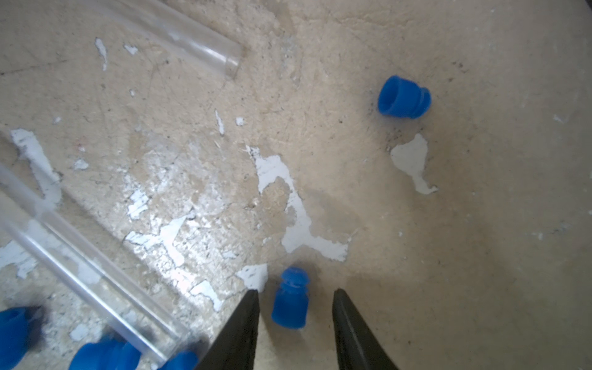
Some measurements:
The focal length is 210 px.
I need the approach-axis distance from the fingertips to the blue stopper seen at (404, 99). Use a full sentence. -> For the fingertips to be even with the blue stopper seen at (404, 99), the arm must advance 3.8 cm.
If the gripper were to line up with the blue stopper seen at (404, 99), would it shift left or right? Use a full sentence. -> From the hand's current position, the blue stopper seen at (404, 99) is to the right.
